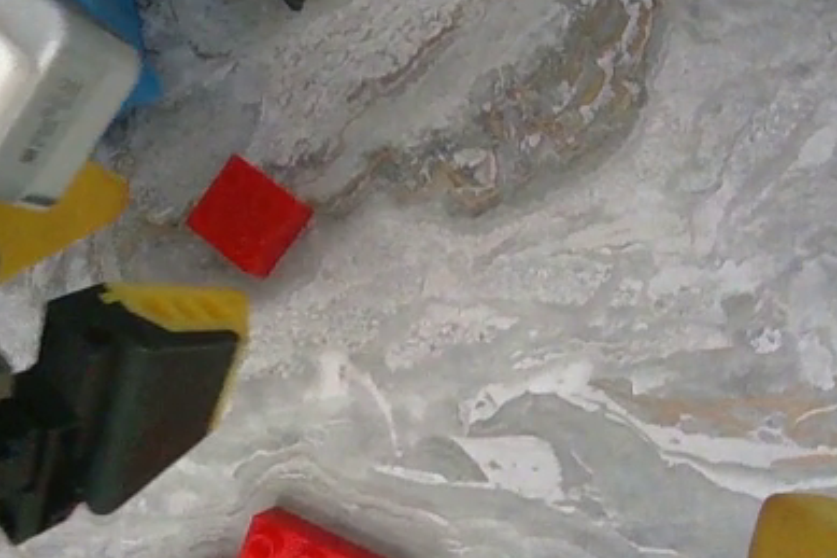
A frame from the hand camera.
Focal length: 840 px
With the gripper fingers opening to 8 centimetres, is the red square lego located at column 248, row 216 narrow enough to fit between them? Answer yes or no.
yes
Tell me: right or left, which way does the red square lego located at column 248, row 216 have to move to be centred across the width of the photo?
right
